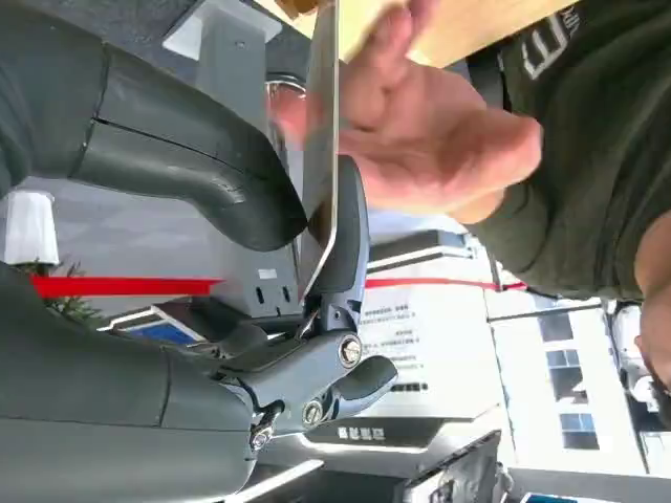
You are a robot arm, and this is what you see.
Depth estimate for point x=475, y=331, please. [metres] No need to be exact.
approx. 5.5 m
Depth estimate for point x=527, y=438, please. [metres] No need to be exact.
approx. 5.3 m
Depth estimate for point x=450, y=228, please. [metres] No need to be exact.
approx. 5.7 m
